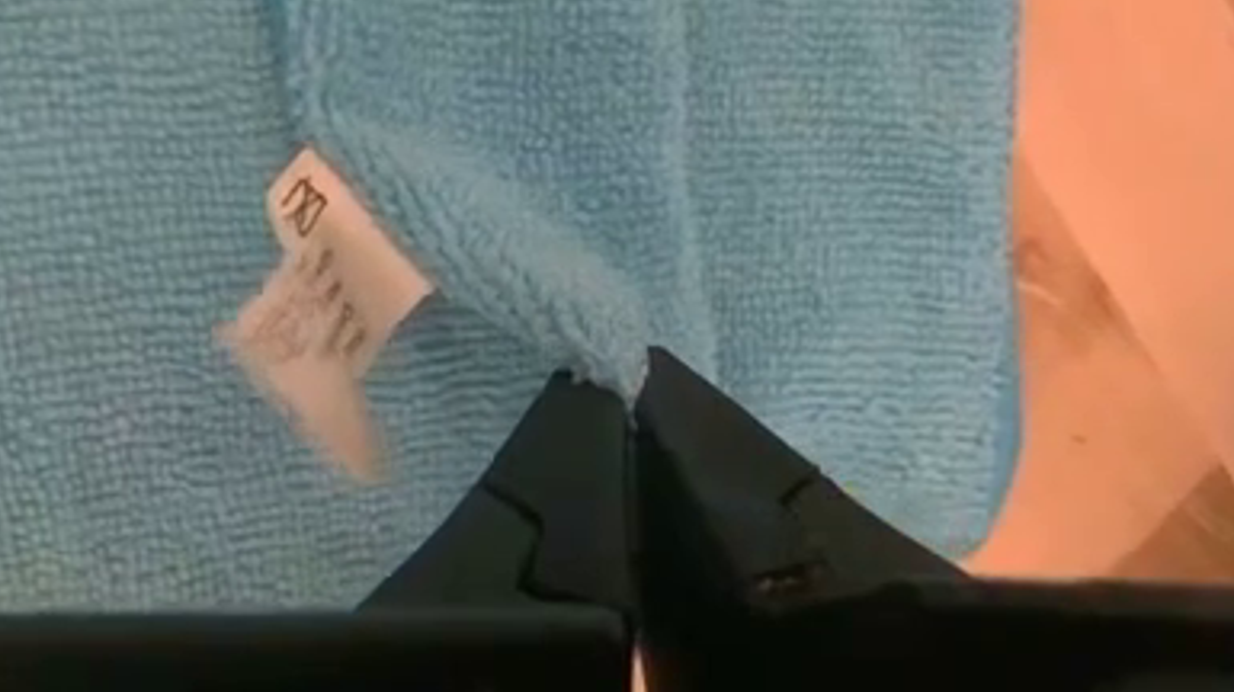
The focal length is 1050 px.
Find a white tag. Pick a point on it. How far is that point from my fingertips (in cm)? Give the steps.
Where the fingertips would meet: at (598, 387), depth ~ 10.9 cm
White tag: at (312, 331), depth ~ 12.7 cm
Forward = object depth - fingertip depth = 12.7 - 10.9 = 1.8 cm
Right of the fingertips ~ -3.3 cm
Down from the fingertips ~ -0.4 cm
Total distance = sqrt(forward**2 + right**2 + down**2) = sqrt(1.8**2 + (-3.3)**2 + (-0.4)**2) = 3.8 cm
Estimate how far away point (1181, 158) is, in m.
0.164
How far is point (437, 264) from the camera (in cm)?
12.5
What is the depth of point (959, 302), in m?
0.151
